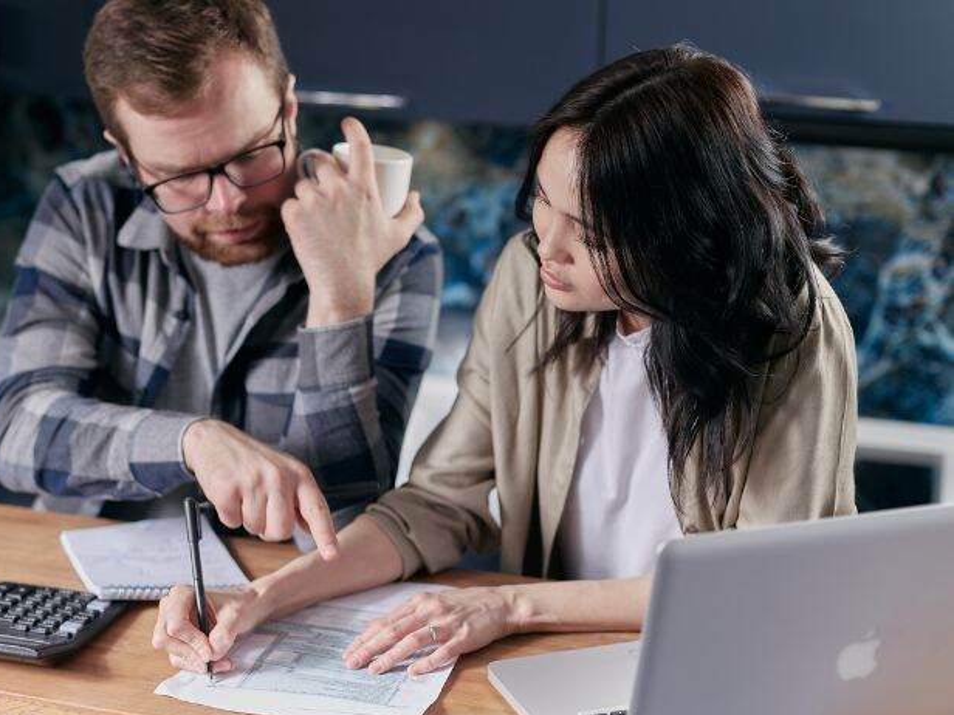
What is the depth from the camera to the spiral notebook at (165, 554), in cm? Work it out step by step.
Edge pixels: (74, 570), (229, 551)
Physical size parallel to the image plane ≈ 17.2 cm
Apparent size = sqrt((229 - 74)^2 + (570 - 551)^2) = 156 px
Focal length ≈ 1390 px
Distance = focal length * physical size / apparent size = 1390 * 17.2 / 156 = 153.3 cm
